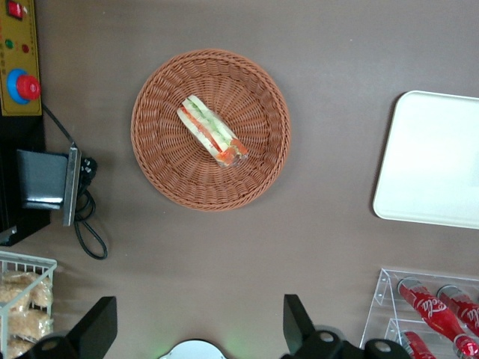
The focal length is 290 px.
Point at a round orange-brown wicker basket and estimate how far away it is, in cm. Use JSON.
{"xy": [154, 161], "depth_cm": 56.4}
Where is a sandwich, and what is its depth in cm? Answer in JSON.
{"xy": [211, 134], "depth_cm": 47.9}
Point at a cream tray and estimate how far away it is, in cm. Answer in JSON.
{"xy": [434, 165], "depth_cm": 59.7}
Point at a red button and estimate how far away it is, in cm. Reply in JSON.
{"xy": [28, 87], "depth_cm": 49.8}
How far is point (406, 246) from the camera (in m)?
0.645
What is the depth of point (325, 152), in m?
0.595
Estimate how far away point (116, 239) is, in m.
0.641
